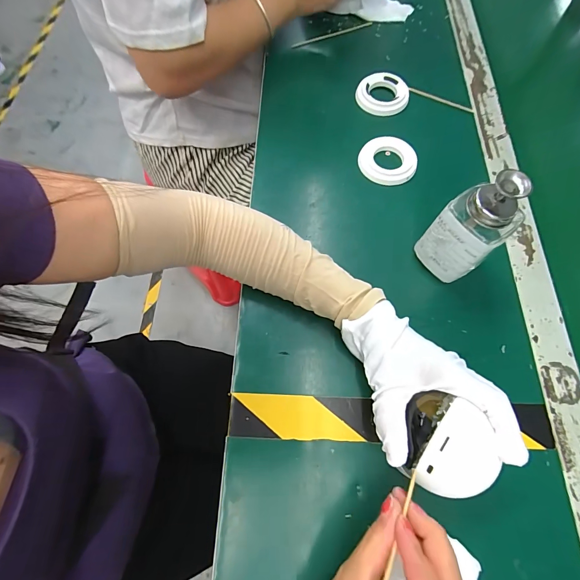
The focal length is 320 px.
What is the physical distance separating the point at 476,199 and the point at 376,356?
16.1cm

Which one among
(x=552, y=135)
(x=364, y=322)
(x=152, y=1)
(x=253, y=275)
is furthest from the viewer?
(x=552, y=135)

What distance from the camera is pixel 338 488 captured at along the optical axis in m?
0.280

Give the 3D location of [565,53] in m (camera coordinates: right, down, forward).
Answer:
(0.855, -0.734, 0.994)

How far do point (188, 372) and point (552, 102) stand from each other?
1.551 m

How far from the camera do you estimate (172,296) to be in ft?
3.851

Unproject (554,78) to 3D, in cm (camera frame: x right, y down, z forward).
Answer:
(90.3, -72.1, 109.2)

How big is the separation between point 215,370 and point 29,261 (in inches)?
13.79

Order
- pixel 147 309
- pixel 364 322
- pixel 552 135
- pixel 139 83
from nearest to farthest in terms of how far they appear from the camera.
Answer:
pixel 364 322, pixel 139 83, pixel 147 309, pixel 552 135

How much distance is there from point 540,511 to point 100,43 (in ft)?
2.511

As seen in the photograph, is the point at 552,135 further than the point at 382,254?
Yes

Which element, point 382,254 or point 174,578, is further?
point 174,578

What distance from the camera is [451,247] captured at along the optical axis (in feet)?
1.004

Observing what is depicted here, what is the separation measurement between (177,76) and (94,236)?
313 millimetres

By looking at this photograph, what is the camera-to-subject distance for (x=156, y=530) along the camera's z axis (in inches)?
16.64

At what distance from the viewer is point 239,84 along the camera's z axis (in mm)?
546

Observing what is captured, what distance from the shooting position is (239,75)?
54.0 centimetres

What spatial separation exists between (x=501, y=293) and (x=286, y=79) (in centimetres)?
45.3

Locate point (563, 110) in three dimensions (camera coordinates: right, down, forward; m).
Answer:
(1.037, -0.680, 1.211)

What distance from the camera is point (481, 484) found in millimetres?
226

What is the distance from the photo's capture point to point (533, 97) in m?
1.172

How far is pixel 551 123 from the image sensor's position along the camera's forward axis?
1258 millimetres

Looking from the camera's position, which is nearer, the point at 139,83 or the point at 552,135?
the point at 139,83
